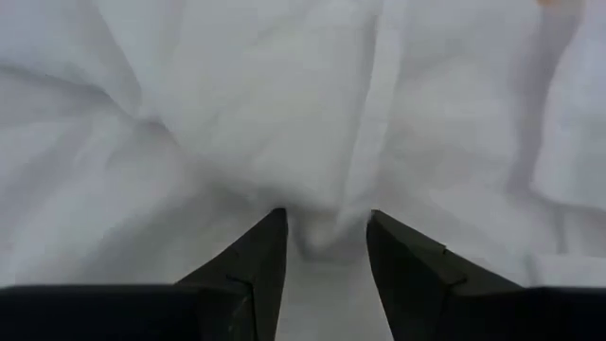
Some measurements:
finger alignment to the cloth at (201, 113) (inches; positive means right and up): (-2.1, 1.4)
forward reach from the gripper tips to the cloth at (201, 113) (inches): 1.2
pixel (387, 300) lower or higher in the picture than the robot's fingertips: lower
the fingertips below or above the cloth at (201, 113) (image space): below
